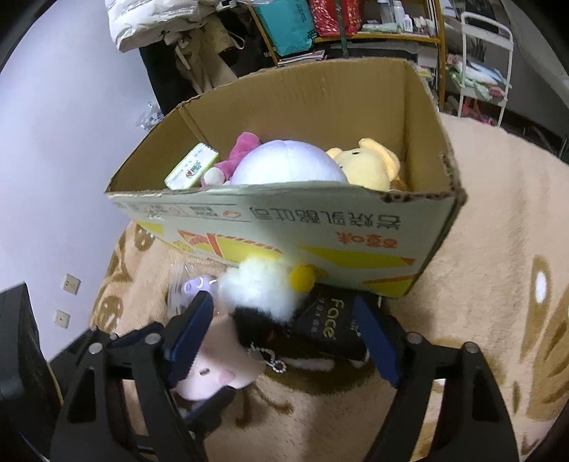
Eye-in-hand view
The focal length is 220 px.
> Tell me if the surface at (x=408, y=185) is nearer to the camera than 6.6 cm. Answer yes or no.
No.
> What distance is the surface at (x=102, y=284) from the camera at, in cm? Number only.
30.5
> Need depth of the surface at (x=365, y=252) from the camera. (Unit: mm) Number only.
91
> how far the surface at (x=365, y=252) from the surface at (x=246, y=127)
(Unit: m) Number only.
0.194
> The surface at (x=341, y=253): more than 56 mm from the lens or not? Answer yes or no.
Yes.
